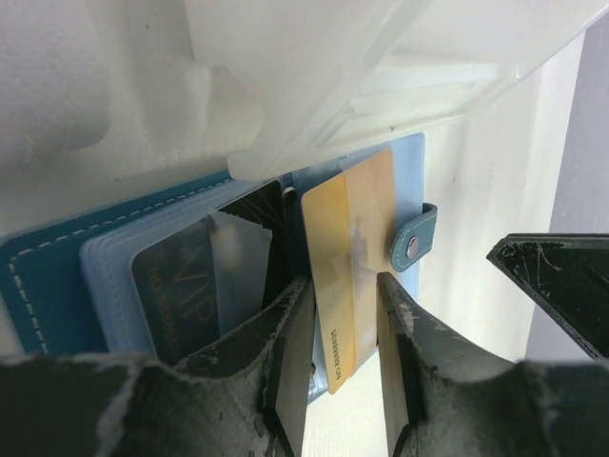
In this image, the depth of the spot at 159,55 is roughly 0.101m.
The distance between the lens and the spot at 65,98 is 0.076m.
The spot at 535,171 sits 0.353m from the camera.
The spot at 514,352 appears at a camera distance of 0.437m.
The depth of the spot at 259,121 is 0.126m.
